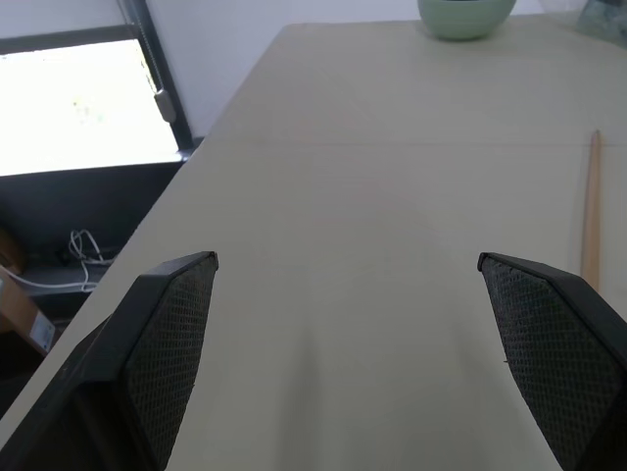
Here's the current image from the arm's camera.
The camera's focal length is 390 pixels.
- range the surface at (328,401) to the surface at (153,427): 11.4 cm
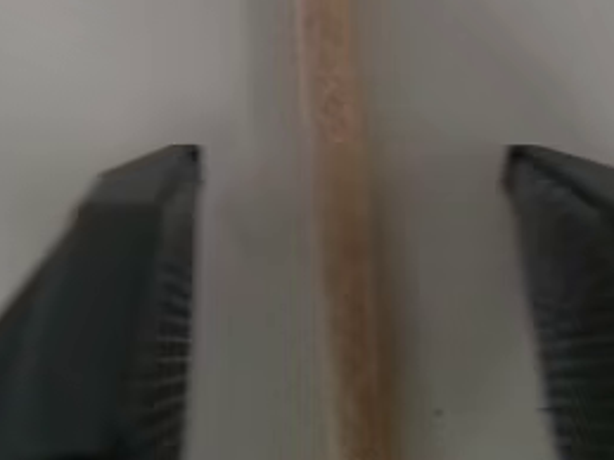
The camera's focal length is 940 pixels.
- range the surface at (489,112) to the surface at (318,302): 2.8 cm
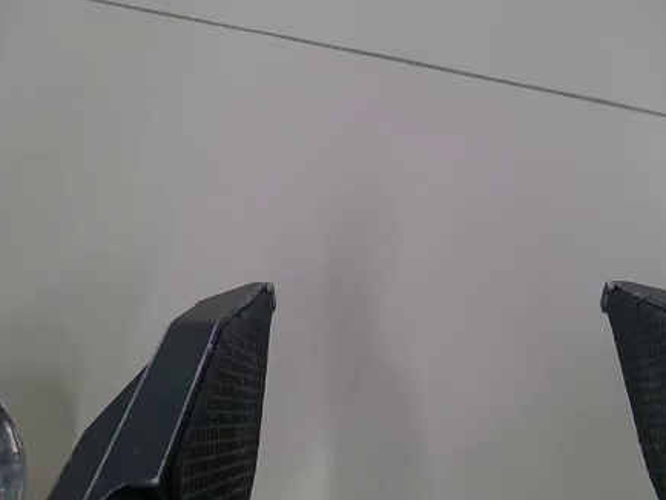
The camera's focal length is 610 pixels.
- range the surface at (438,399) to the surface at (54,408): 9.2 cm
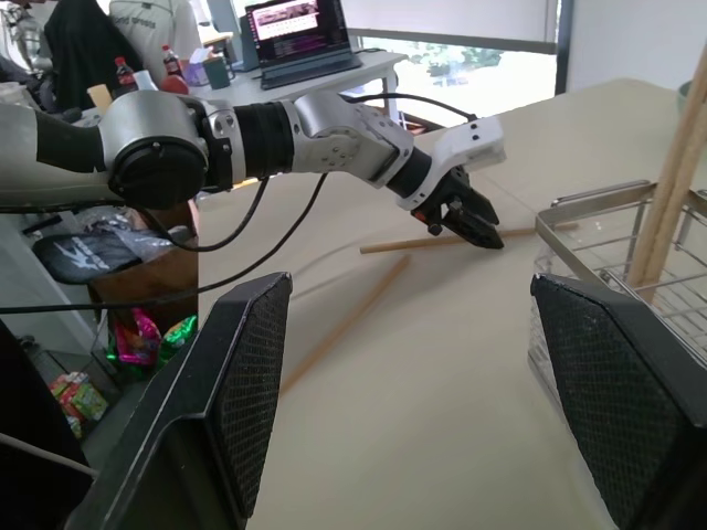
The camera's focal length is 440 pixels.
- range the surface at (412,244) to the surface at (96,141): 32.3 cm
